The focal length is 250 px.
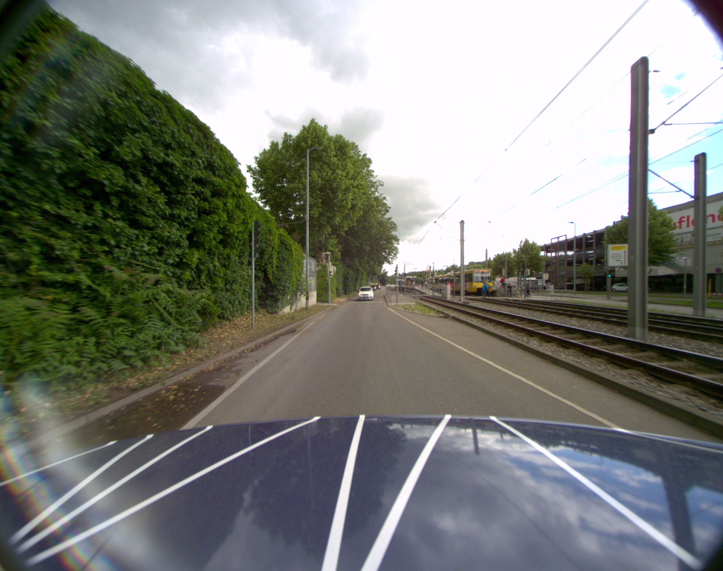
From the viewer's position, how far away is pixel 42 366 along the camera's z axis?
9.46ft

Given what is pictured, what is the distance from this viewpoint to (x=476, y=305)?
1872 cm

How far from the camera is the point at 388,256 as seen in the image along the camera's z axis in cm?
3797

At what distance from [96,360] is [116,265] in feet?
4.64

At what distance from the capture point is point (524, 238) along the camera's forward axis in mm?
53206

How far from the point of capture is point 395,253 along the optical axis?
36.9m

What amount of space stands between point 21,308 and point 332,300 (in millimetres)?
21538

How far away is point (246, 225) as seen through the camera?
700 cm

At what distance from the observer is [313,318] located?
1297 cm

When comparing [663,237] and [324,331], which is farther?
[663,237]

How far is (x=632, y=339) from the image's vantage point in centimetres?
698

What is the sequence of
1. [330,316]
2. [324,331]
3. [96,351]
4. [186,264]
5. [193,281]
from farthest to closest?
[330,316], [324,331], [193,281], [186,264], [96,351]

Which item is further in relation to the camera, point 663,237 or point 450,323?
point 663,237

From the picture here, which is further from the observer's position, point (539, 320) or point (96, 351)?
point (539, 320)

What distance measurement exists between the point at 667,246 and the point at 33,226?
4470 centimetres

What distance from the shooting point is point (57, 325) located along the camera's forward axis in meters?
3.33

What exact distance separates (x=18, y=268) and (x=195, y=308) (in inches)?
112

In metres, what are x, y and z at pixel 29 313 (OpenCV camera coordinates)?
(-4.21, 0.31, 3.21)

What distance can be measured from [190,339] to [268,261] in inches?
218

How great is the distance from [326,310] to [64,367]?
13.4 metres

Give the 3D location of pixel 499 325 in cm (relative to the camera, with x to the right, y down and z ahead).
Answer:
(493, 134, 918)

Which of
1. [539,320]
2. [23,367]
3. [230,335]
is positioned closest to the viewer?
[23,367]

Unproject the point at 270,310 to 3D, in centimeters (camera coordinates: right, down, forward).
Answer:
(-418, 100, 1147)
